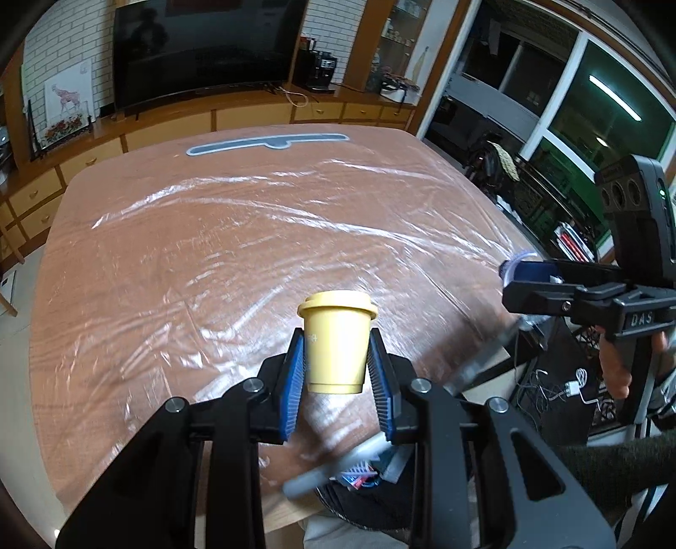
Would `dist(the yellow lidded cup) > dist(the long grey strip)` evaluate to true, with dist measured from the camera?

no

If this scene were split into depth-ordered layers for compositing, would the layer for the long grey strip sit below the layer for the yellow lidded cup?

yes

